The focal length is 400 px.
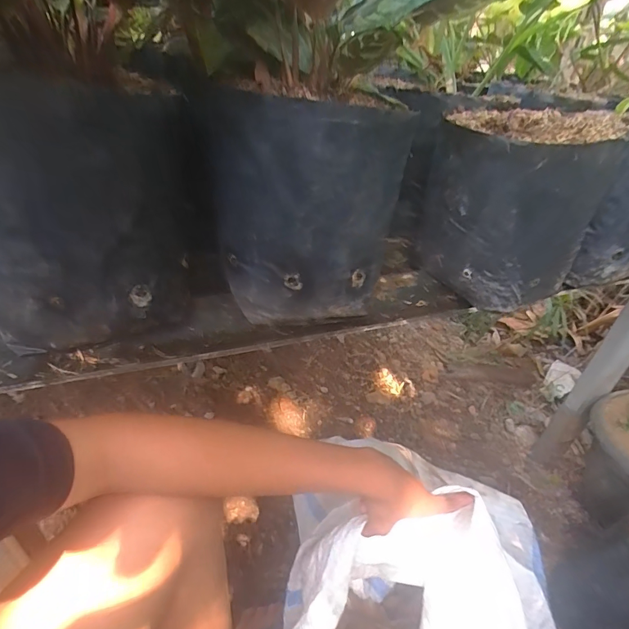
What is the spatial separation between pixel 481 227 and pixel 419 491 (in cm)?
25.6

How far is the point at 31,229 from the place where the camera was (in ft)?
0.78

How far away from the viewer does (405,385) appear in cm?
107.9

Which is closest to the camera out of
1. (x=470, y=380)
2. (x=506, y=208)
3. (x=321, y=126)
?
(x=321, y=126)

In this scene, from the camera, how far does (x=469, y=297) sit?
1.326ft

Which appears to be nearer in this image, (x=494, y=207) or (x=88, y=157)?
(x=88, y=157)

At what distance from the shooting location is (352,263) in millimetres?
328

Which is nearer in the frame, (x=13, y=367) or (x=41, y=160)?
(x=41, y=160)

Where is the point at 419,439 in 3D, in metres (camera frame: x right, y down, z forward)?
(0.254, 0.301, 0.962)

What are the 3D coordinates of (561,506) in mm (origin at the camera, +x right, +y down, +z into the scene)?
(530, 410, 852)

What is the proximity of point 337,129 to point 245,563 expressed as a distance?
2.397 ft

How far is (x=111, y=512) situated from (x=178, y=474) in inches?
2.24

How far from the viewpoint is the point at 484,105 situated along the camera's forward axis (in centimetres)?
42.2

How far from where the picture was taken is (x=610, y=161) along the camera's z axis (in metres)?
0.33

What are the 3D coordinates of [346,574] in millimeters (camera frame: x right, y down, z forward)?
(33, 267, 410)

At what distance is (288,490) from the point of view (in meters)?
0.33

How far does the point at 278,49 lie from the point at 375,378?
35.98 inches

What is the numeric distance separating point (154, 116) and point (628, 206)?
0.45 metres

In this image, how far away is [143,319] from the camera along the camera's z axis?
30.4 centimetres

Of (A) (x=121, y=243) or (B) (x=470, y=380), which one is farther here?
(B) (x=470, y=380)

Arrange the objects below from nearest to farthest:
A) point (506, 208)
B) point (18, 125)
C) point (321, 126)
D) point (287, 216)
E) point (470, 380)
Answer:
point (18, 125), point (321, 126), point (287, 216), point (506, 208), point (470, 380)

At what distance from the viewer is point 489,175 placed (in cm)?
33.4

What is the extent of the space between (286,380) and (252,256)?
771 mm
